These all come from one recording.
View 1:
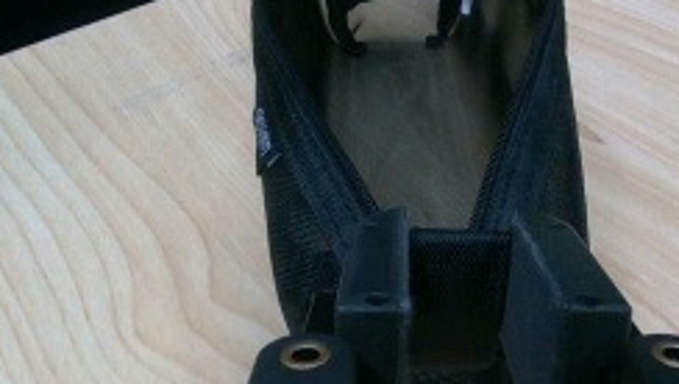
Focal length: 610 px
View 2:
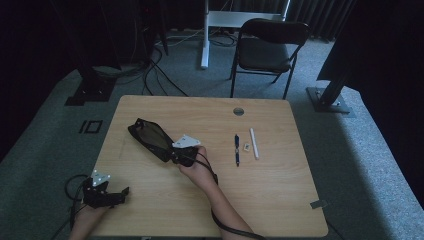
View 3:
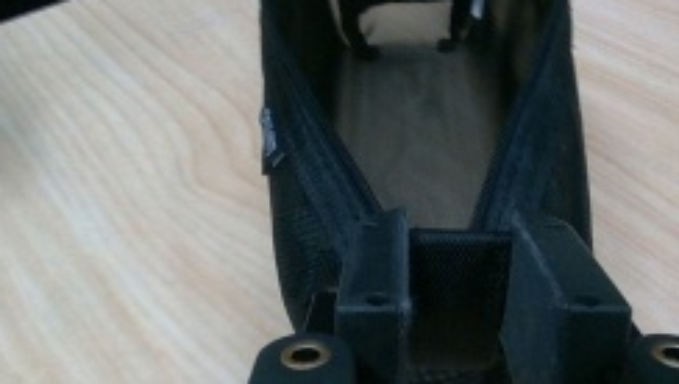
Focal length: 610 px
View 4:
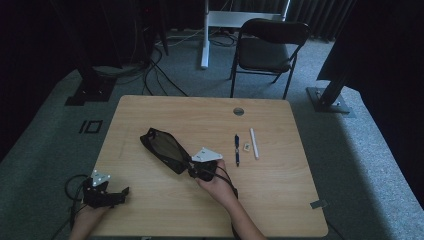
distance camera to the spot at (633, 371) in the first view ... 0.067m
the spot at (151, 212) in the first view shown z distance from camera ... 0.229m
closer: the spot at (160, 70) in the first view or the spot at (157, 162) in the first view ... the spot at (157, 162) in the first view
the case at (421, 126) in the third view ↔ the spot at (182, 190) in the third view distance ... 0.100m
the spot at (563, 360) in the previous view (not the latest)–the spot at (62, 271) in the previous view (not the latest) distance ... 0.193m
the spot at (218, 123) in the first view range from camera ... 0.266m
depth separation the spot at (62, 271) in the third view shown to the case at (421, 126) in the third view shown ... 0.035m
